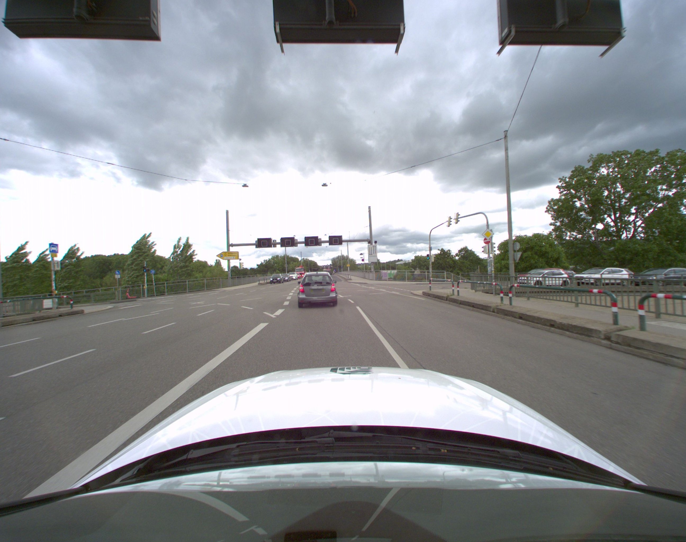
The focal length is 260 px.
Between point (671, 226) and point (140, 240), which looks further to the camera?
point (671, 226)

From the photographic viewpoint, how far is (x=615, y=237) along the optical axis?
3858 centimetres

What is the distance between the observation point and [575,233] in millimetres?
44689

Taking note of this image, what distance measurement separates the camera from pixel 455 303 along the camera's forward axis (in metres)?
10.9

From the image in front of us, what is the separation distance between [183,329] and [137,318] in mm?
4654

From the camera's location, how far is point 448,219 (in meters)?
25.2

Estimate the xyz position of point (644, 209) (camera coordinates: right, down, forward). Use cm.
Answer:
(4017, -800, 3479)

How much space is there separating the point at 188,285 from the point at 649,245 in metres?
57.1

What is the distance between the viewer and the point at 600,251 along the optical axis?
40.1 meters

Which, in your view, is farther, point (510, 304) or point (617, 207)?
point (617, 207)

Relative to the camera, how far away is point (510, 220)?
1905 centimetres

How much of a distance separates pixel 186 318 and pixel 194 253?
2302 centimetres

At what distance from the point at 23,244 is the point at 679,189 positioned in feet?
253

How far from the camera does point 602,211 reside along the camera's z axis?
36904 mm

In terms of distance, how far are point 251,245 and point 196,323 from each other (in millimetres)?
27771

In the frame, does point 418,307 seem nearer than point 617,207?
Yes

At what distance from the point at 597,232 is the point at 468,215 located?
106ft

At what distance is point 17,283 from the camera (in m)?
26.9

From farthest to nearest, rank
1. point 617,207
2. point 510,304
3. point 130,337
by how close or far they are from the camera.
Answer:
point 617,207, point 510,304, point 130,337

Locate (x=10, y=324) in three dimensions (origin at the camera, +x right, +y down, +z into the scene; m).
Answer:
(-13.50, 2.17, 10.27)

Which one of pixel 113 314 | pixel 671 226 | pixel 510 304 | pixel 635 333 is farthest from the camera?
pixel 671 226

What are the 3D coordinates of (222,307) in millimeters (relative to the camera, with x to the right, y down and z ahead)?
(-6068, 1831, 12410)

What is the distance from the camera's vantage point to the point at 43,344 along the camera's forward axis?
6689 millimetres
